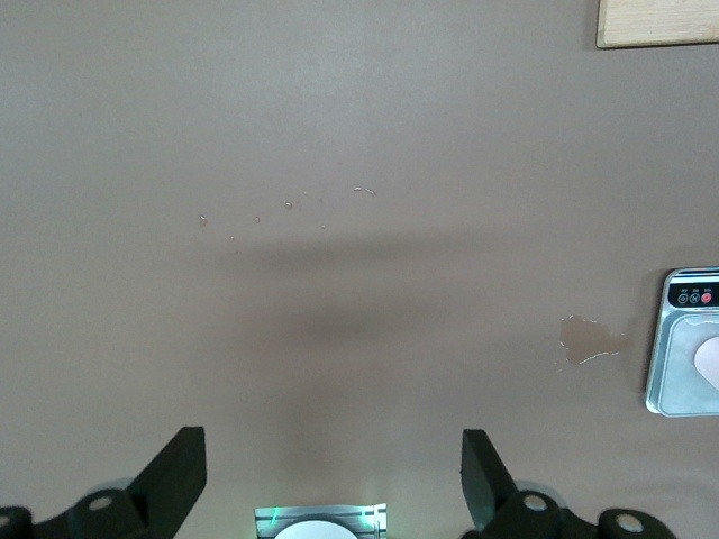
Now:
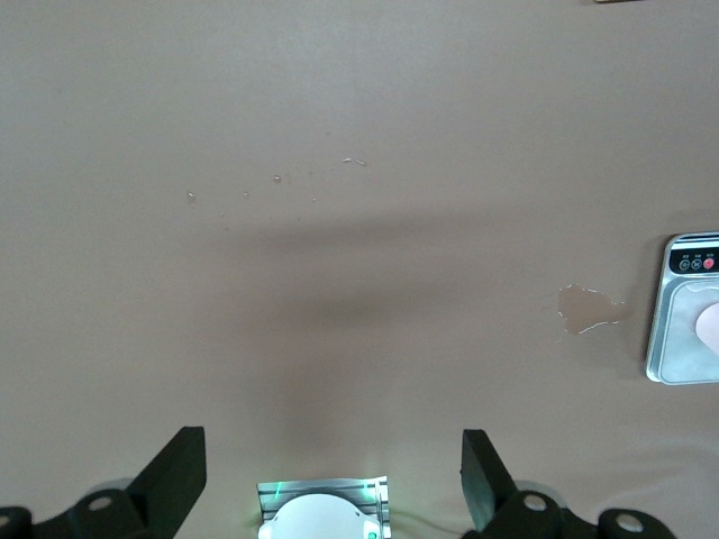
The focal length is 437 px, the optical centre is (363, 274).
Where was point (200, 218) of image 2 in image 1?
[211, 241]
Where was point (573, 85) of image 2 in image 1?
[576, 124]
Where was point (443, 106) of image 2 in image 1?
[451, 140]
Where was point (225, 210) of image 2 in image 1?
[236, 234]
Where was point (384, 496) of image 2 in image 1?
[383, 524]
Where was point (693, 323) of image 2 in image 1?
[692, 356]
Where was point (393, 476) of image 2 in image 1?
[393, 504]
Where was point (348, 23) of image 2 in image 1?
[363, 59]
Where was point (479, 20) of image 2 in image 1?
[487, 61]
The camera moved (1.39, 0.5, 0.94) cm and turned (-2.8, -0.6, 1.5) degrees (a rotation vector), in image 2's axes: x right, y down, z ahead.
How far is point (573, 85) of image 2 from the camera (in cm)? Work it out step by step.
In image 1: (576, 124)
Lens distortion: small
With the camera's turn undone = (576, 124) rotated by (2.8, 0.6, -1.5) degrees = (581, 93)
Disparity in x = 581 - 573 = 8 px, too small to triangulate
Estimated depth ≈ 47.0 cm
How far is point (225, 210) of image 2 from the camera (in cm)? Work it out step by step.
In image 1: (236, 234)
Lens distortion: small
With the camera's turn undone = (236, 234) rotated by (2.8, 0.6, -1.5) degrees = (239, 216)
Disparity in x = 239 - 225 = 14 px
Pixels from centre = 239 - 363 = -124 px
Depth = (focal length × move right - pixels from centre × move ahead) / disparity = (437 × 1.39 - (-124) × 0.94) / 14 = (607.43 - (-116.56)) / 14 = 723.99 / 14 = 51.7 cm
